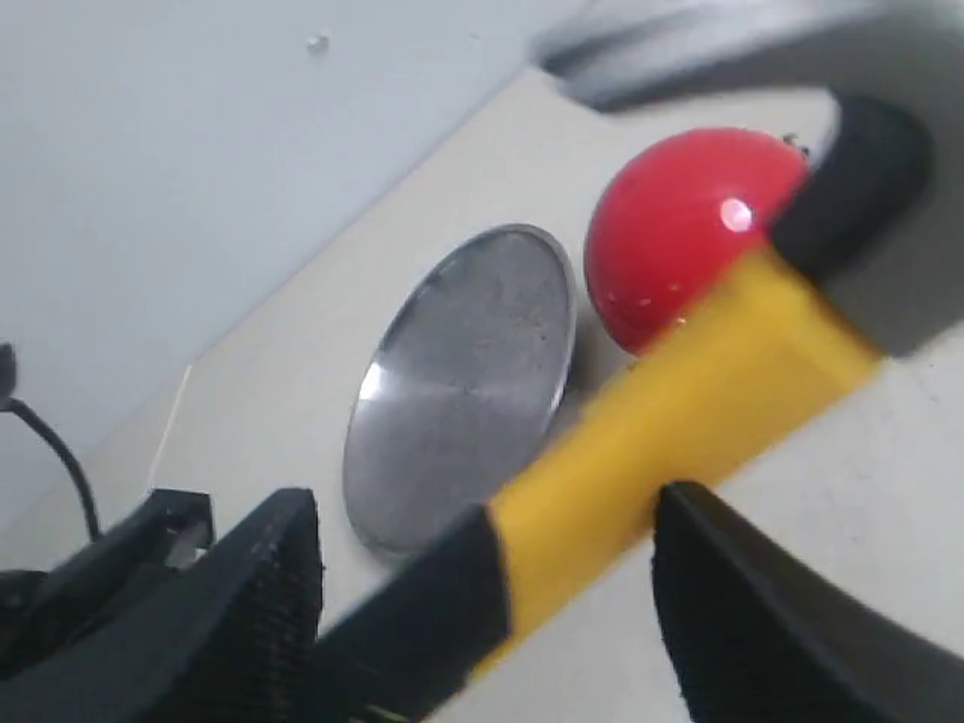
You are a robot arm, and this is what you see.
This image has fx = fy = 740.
<question>Could you tell me how far to the left or right the yellow handle is from the fingers, in inches? Answer in a sentence.</question>
<answer>The lateral shift required before the jaws line up with the yellow handle is 1.6 in right.</answer>
<question>Determine the vertical component, in the gripper camera image, of the yellow handle's offset from the gripper's pointing line. Report lengths in inches. Answer in a sentence.</question>
<answer>The up/down move of the end effector in its own frame that lines it up with the yellow handle is 1.2 in up.</answer>
